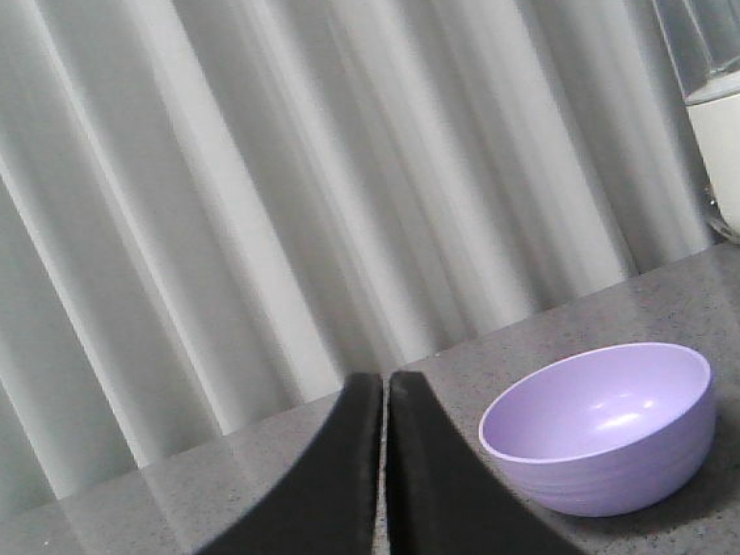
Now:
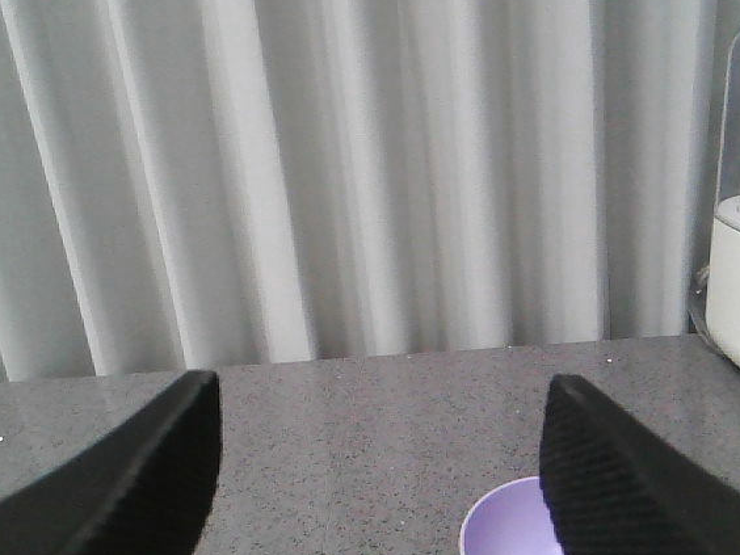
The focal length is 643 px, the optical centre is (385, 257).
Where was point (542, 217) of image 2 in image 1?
[527, 177]
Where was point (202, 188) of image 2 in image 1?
[196, 250]
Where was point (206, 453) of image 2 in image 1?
on the gripper
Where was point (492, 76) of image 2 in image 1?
[432, 58]
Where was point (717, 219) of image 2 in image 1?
[689, 107]
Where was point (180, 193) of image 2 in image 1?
[176, 259]
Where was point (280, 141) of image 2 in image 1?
[254, 179]
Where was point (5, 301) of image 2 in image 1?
[39, 417]
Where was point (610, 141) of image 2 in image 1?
[568, 86]
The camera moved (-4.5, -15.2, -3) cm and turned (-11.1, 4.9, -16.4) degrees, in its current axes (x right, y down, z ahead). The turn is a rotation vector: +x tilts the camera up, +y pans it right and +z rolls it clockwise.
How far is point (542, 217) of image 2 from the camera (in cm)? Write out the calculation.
In image 1: (527, 177)
Lens distortion: small
Without the rotation = (527, 177) rotated by (11.1, -4.9, 16.4) degrees = (510, 87)
Disparity in y = 87 − 217 = -130 px
Pixels from centre = 87 − 257 = -170 px
Depth = (focal length × move down − pixels from centre × move ahead) ÷ disparity = (643 × (-15.2) − (-170) × (-3)) ÷ (-130) = (-9773.6 − 510) ÷ (-130) = -10283.6 ÷ (-130) = 79.1 cm
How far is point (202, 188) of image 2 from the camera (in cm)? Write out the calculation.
In image 1: (196, 250)
Lens distortion: small
Without the rotation = (196, 250) rotated by (11.1, -4.9, 16.4) degrees = (157, 58)
Disparity in y = 58 − 188 = -130 px
Pixels from centre = 58 − 257 = -199 px
Depth = (focal length × move down − pixels from centre × move ahead) ÷ disparity = (643 × (-15.2) − (-199) × (-3)) ÷ (-130) = (-9773.6 − 597) ÷ (-130) = -10370.6 ÷ (-130) = 79.8 cm
